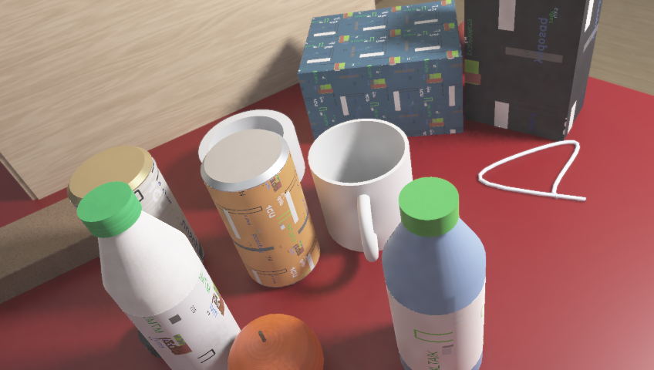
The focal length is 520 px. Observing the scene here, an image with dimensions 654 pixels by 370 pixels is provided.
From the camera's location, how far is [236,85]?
0.619m

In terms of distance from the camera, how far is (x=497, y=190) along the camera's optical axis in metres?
0.465

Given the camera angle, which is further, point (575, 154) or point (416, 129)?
point (416, 129)

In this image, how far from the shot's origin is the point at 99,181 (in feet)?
1.250

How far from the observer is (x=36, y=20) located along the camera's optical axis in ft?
1.589

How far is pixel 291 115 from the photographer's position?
60.9cm

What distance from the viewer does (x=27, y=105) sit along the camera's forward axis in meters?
0.522

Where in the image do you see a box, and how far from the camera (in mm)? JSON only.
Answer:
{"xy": [385, 68], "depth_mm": 486}

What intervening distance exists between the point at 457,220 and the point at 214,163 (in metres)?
0.186

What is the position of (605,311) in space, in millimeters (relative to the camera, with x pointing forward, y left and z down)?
(365, -197, 89)

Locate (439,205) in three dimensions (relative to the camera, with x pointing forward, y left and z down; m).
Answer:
(0.256, -0.056, 0.010)

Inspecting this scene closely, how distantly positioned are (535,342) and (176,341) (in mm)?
242

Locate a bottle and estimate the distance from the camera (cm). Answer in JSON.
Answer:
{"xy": [435, 280], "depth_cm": 27.0}

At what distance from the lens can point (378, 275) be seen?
0.423 m

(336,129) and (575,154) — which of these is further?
(575,154)

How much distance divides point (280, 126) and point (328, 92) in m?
0.059

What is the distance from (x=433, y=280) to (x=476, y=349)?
0.287 ft

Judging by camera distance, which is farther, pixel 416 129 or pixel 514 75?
pixel 416 129

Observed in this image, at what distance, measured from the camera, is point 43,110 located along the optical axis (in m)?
0.532
